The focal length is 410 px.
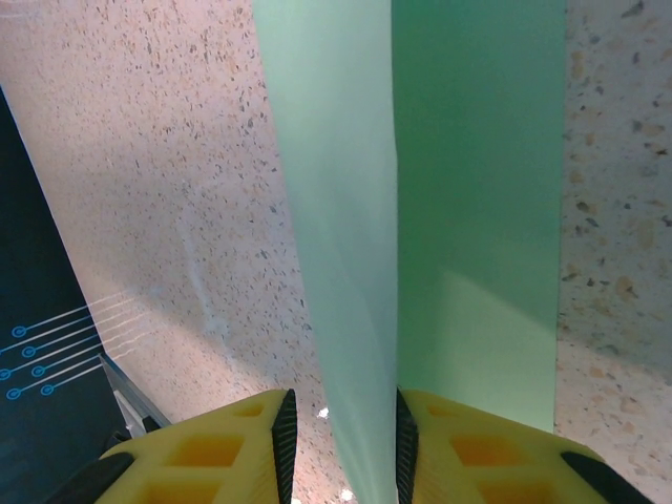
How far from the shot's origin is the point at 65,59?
0.979ft

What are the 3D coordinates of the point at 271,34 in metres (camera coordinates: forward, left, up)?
(0.136, 0.022, 0.074)

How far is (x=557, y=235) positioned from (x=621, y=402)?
0.140 feet

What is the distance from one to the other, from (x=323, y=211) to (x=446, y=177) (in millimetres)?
53

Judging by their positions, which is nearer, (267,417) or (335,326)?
(267,417)

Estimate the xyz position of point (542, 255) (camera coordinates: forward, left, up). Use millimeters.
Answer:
(97, -49, 0)

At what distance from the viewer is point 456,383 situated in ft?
0.427

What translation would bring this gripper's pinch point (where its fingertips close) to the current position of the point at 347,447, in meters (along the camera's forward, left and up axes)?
(0.101, -0.003, -0.056)

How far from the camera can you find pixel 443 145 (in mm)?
105

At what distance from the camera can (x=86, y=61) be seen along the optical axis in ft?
0.885

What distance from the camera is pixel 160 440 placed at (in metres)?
0.067

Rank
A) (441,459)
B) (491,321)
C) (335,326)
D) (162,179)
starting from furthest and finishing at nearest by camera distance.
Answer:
(162,179) → (335,326) → (491,321) → (441,459)

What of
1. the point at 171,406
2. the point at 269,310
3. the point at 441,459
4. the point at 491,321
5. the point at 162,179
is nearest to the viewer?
the point at 441,459

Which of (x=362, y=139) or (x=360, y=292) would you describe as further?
(x=360, y=292)

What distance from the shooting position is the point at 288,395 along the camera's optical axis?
86 millimetres

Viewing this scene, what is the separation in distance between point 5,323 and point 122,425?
0.909ft

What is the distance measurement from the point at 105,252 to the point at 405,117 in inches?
15.64

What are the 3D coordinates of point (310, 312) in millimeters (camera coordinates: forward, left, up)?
(178, 12, -24)

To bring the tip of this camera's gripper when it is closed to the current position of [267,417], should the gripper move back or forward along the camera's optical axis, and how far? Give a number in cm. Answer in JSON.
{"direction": "back", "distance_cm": 1.8}

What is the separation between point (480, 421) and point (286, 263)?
0.393ft

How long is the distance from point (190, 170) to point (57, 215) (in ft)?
1.472

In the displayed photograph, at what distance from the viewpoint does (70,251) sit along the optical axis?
0.570 meters

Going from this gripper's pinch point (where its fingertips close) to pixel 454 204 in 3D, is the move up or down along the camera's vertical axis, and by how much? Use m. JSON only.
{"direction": "up", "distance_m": 0.048}

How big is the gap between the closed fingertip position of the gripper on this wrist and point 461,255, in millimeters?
52

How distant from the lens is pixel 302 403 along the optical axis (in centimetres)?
21.4

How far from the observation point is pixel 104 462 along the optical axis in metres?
0.061

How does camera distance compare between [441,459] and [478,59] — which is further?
[478,59]
